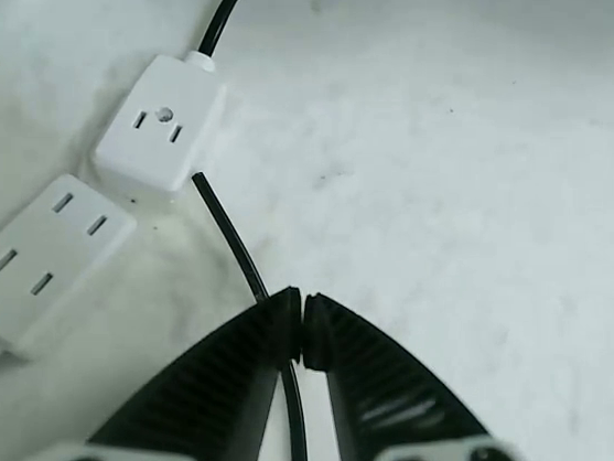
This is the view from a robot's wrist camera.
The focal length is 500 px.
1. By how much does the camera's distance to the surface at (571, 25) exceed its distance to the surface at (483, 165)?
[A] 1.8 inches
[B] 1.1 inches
A
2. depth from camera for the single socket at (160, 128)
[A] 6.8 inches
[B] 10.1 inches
A
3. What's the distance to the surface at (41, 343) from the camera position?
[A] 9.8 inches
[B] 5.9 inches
B
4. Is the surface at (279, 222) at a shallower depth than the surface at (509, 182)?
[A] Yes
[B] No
A
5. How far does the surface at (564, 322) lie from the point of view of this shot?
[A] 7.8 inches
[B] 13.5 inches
A
